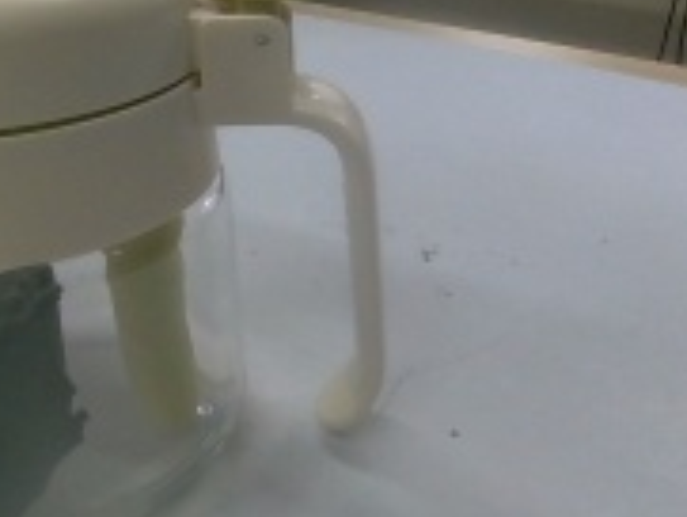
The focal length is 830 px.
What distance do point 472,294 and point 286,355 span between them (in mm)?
64

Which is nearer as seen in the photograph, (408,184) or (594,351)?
(594,351)

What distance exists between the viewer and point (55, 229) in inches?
5.62

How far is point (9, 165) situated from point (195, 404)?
72 millimetres

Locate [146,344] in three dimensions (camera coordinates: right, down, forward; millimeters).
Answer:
(-40, 17, 168)

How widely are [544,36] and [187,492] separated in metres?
1.52

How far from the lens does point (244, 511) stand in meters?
0.19

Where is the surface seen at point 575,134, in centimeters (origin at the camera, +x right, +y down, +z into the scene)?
(10.4, -5.5, 36.7)

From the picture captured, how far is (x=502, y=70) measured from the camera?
0.44 metres

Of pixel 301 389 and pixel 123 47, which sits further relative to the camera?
pixel 301 389

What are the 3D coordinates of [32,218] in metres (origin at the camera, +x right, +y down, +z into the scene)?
(-0.052, -0.007, 0.140)

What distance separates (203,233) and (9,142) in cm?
4.7

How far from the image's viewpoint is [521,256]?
0.911ft

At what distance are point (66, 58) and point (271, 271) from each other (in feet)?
0.48

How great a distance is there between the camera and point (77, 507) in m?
0.18

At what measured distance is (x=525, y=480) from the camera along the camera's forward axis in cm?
19.3

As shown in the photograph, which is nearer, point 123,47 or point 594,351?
point 123,47

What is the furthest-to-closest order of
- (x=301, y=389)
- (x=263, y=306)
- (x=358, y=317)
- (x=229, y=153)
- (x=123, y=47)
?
(x=229, y=153)
(x=263, y=306)
(x=301, y=389)
(x=358, y=317)
(x=123, y=47)

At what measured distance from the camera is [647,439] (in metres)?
0.20

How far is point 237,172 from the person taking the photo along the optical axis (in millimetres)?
339

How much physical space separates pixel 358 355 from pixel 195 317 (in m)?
0.04

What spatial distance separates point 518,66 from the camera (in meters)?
0.45

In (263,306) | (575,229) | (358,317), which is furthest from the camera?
(575,229)
